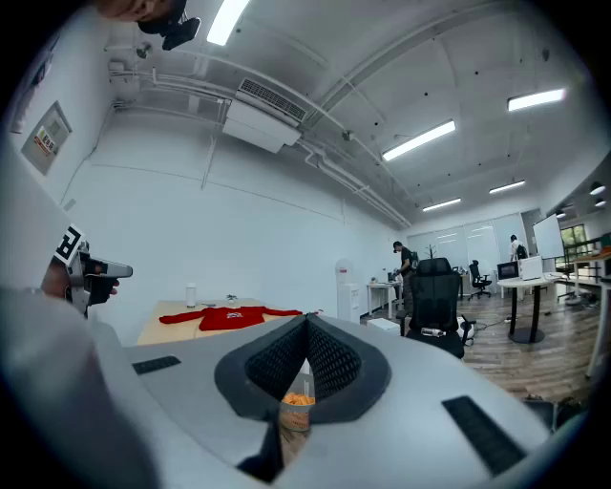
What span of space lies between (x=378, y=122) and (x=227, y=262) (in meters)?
3.35

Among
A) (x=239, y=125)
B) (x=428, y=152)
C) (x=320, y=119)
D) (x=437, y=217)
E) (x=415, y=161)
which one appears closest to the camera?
(x=239, y=125)

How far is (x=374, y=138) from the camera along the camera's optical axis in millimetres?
2370

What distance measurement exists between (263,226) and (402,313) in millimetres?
1845

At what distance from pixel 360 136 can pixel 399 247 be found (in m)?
2.46

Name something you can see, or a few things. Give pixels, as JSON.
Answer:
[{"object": "distant bucket", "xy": [297, 410]}]

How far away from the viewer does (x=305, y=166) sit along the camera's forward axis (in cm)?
261.1

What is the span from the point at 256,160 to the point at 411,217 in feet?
17.67

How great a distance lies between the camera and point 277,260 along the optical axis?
1.95m

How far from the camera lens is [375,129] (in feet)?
7.18

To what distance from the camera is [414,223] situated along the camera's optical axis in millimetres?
4536

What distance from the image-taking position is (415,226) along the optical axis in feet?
14.78

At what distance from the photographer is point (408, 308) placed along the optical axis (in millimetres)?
2553

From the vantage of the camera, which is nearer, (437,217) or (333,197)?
(333,197)

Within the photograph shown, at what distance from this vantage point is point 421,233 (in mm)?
4314

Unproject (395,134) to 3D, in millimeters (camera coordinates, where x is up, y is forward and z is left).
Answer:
(2223, 2217, -1783)

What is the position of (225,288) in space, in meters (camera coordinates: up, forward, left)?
(-0.504, 1.476, 0.921)

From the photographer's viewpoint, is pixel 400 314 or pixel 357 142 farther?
pixel 357 142
